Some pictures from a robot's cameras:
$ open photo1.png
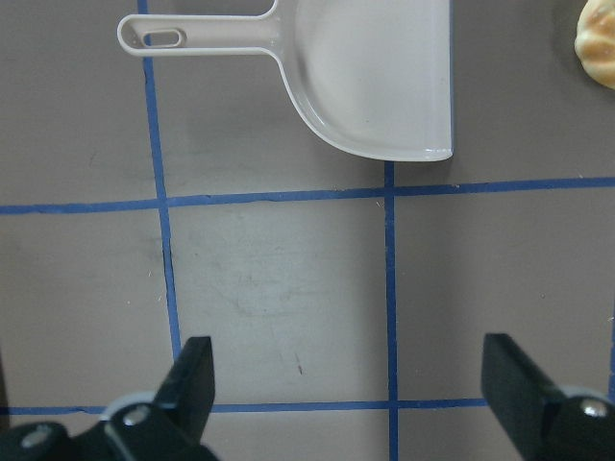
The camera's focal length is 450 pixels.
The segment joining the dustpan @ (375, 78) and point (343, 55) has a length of 0.038 m.
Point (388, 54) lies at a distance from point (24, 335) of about 0.509 m.
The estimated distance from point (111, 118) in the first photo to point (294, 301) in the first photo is 0.272 m.
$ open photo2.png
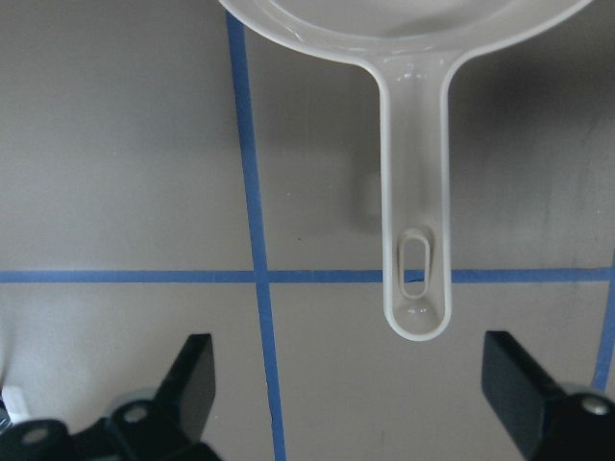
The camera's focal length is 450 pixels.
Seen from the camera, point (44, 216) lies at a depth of 0.324 m.
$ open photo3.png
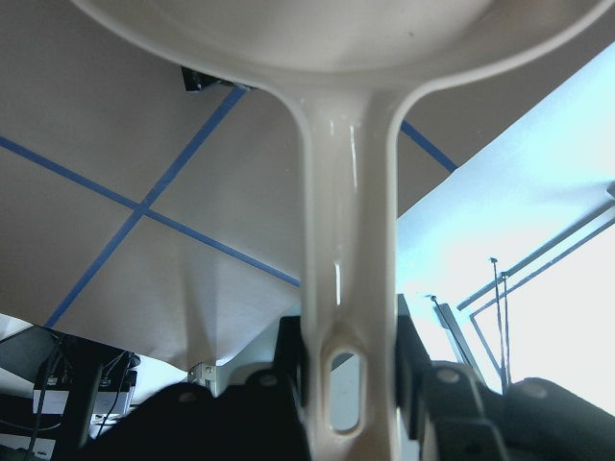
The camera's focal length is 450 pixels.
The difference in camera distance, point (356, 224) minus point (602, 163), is -1.441 m.
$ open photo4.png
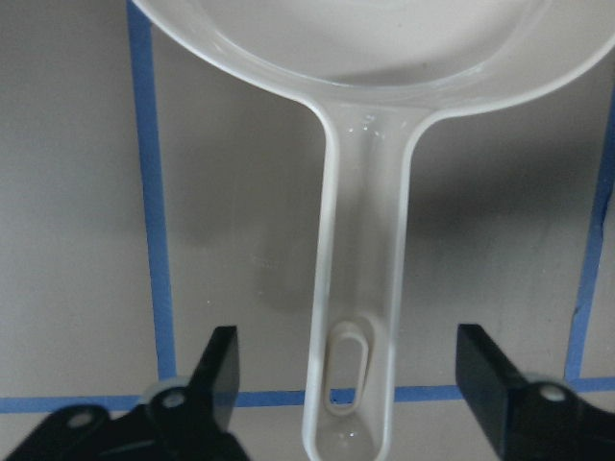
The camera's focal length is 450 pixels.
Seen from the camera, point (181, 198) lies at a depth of 0.228 m.
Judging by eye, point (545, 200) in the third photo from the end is 0.285 m from the camera.
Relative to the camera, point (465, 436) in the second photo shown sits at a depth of 0.354 m.
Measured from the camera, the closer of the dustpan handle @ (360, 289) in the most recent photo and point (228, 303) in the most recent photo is the dustpan handle @ (360, 289) in the most recent photo.
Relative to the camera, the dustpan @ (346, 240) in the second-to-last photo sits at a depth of 0.146 m.
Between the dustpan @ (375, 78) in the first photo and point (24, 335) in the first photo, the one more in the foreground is the dustpan @ (375, 78) in the first photo.
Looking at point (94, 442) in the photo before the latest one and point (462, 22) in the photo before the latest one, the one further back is point (462, 22) in the photo before the latest one.
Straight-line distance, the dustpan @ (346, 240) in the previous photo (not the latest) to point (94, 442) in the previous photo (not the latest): 0.088 m.
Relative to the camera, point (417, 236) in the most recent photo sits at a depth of 0.244 m.
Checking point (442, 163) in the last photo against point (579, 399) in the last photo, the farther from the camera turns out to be point (442, 163) in the last photo.
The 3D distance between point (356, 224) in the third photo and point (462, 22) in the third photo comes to 0.104 m.
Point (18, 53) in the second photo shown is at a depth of 0.285 m.
